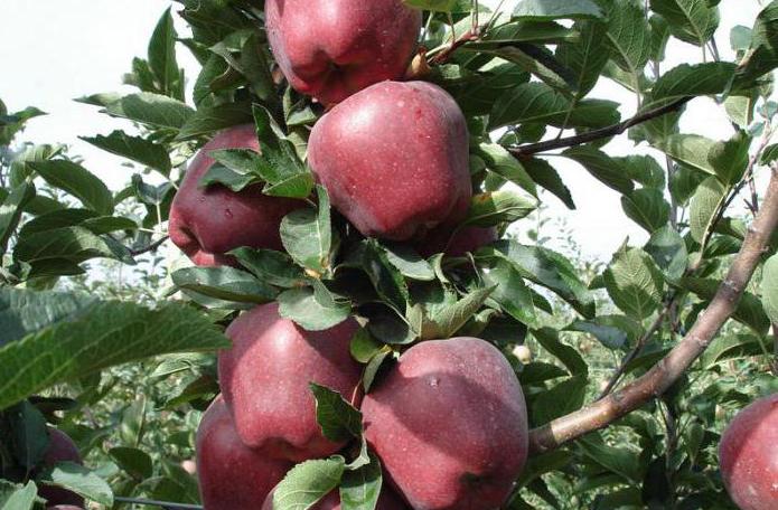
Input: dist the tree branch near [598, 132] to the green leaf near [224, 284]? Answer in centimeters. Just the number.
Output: 22.8
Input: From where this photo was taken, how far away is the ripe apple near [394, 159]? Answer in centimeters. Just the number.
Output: 64.3
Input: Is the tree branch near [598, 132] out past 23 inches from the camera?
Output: yep
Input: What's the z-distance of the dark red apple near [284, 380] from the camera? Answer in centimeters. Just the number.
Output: 64.5
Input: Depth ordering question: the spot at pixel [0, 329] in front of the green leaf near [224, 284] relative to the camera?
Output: yep
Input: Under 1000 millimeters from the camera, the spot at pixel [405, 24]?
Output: yep
